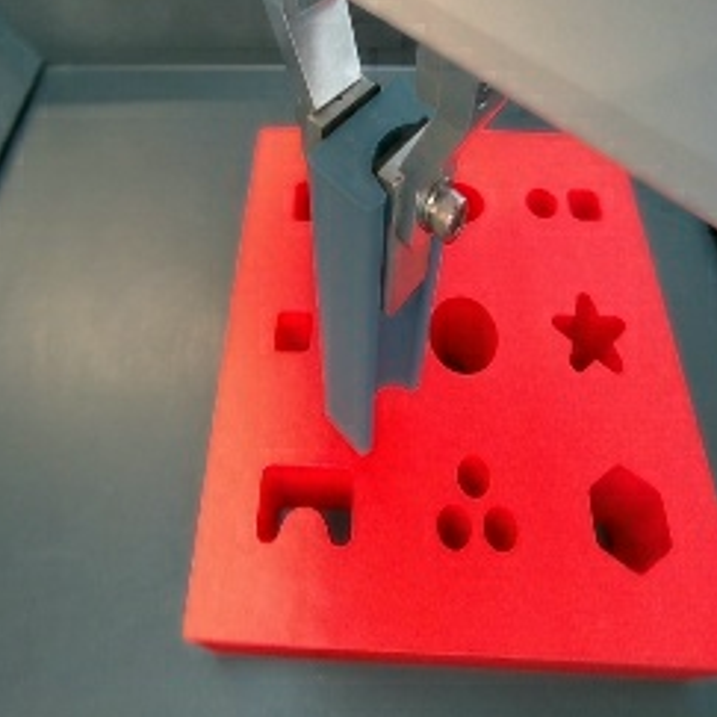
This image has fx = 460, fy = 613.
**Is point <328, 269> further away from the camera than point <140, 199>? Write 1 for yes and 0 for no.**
0

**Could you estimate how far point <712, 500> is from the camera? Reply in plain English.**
Around 20.6 centimetres.

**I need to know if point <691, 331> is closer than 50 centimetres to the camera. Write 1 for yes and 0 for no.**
1

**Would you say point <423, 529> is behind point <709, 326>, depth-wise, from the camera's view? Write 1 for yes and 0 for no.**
0

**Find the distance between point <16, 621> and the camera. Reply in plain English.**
Point <16, 621> sits about 22.9 centimetres away.

